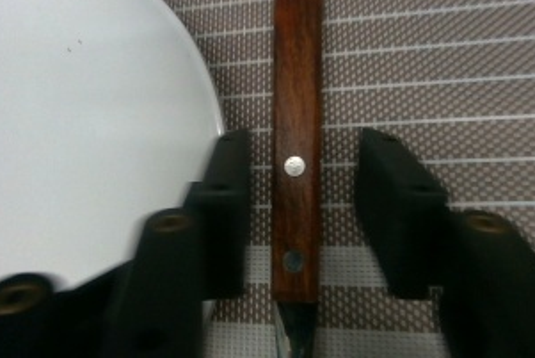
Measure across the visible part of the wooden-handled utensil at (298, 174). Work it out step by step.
True size ≈ 1.4 cm
Edges: (272, 174), (318, 174)
Size in the image = 318 - 272 = 46 px
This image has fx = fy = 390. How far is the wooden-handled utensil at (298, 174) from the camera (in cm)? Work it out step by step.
Depth = focal length × true size / size in the image = 390 × 1.4 / 46 = 11.9 cm
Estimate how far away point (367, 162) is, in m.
0.09
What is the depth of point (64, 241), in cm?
13.2
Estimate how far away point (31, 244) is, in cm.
13.5
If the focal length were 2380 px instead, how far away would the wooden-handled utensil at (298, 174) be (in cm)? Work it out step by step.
Depth = focal length × true size / size in the image = 2380 × 1.4 / 46 = 72.4 cm
